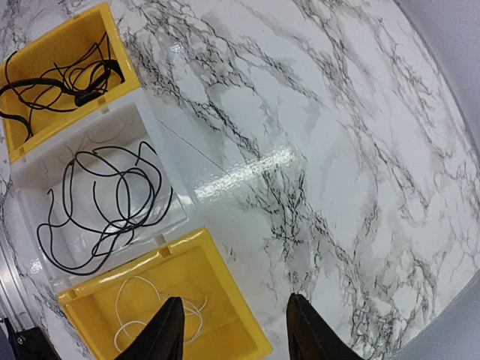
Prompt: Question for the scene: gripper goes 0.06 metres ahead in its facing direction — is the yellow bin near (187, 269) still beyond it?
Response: yes

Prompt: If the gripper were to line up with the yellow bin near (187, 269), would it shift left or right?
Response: For the yellow bin near (187, 269), it's left.

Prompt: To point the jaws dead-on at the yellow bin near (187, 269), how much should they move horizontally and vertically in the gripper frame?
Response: Shift 0.047 metres left and 0.103 metres down.

